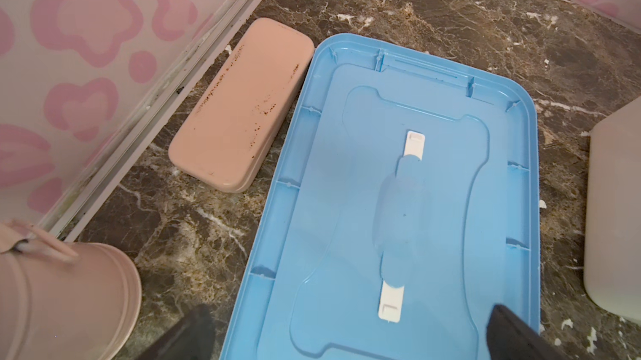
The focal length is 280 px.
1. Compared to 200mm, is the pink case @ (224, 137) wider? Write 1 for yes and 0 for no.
0
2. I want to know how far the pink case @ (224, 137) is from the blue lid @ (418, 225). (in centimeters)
Roughly 18.8cm in a straight line.
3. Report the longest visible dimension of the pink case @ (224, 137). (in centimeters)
I'd say 16.3cm.
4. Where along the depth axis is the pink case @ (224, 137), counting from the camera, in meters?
I'd estimate 0.245m.
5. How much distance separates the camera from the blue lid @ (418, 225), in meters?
I'd estimate 0.264m.
